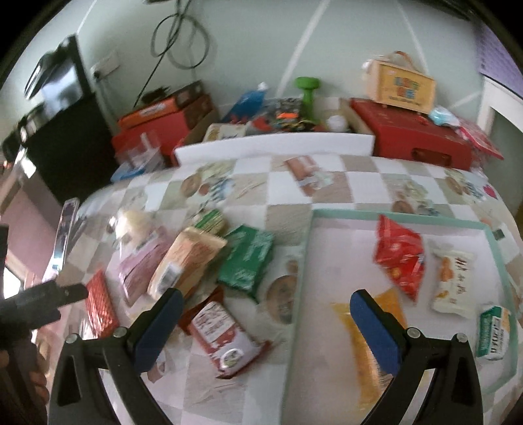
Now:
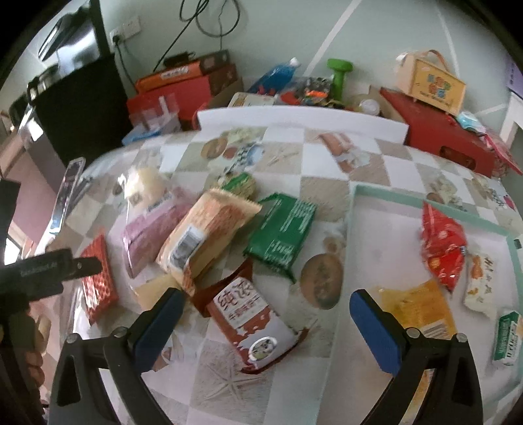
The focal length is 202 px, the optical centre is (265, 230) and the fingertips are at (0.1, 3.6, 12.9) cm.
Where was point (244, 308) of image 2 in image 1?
[216, 326]
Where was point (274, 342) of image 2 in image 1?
[240, 352]
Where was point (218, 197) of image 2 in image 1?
[191, 236]
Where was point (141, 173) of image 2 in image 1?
[128, 216]
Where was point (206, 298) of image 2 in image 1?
[188, 320]
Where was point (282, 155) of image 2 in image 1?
[250, 186]
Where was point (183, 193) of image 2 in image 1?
[166, 231]
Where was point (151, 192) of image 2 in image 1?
[138, 232]
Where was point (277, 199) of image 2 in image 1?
[242, 231]
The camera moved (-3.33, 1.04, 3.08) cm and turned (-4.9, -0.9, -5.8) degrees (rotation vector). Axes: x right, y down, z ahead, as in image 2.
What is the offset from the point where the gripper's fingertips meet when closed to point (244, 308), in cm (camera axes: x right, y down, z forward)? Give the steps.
Match in image 1: (216, 326)
Lens distortion: too large to triangulate
Depth by eye ≈ 13.7 cm
Right of the camera ≈ -1.5 cm
Down from the camera ≈ 5.6 cm
Offset = (right, down, depth) − fingertips = (-1.5, 5.6, 13.7) − (0.1, 3.6, 12.9) = (-1.6, 2.0, 0.8) cm
Between the fingers? no
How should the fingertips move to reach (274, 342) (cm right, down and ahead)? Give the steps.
Match in image 1: (240, 352)
Lens distortion: too large to triangulate
Depth by eye ≈ 11.9 cm
Right of the camera ≈ 0.6 cm
Down from the camera ≈ 7.4 cm
Offset = (right, down, depth) − fingertips = (0.6, 7.4, 11.9) − (0.1, 3.6, 12.9) = (0.5, 3.8, -1.0) cm
Between the fingers? no
